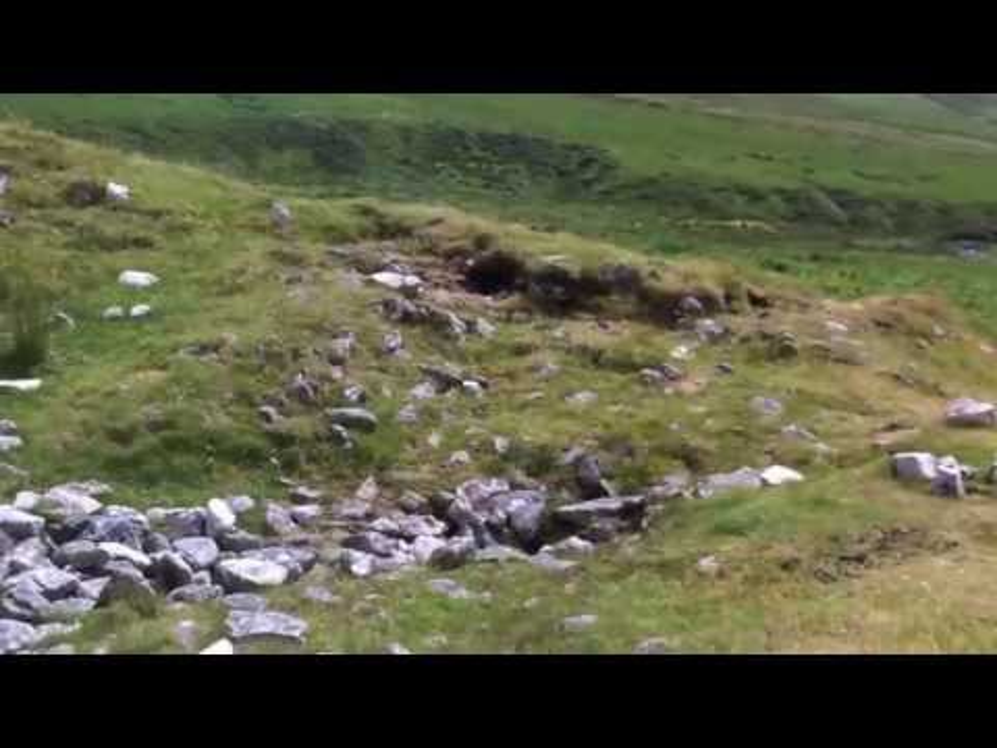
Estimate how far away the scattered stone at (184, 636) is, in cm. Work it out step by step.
Edges: (188, 619), (188, 653)
Real span ≈ 29.7 cm
Span in pixels = 653 - 619 = 34 px
Focal length ≈ 1430 px
Distance = focal length * real span / span in pixels = 1430 * 29.7 / 34 = 1249.1 cm
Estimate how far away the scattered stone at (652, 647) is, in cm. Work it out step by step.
Edges: (634, 647), (672, 647)
Real span ≈ 32.6 cm
Span in pixels = 672 - 634 = 38 px
Distance = focal length * real span / span in pixels = 1430 * 32.6 / 38 = 1226.8 cm
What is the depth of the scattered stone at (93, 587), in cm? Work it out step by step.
Edges: (79, 585), (108, 585)
Real span ≈ 27.3 cm
Span in pixels = 108 - 79 = 29 px
Distance = focal length * real span / span in pixels = 1430 * 27.3 / 29 = 1346.2 cm
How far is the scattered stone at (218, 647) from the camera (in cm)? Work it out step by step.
Edges: (198, 653), (234, 652)
Real span ≈ 30.8 cm
Span in pixels = sqrt((234 - 198)^2 + (653 - 652)^2) = 36 px
Distance = focal length * real span / span in pixels = 1430 * 30.8 / 36 = 1223.4 cm
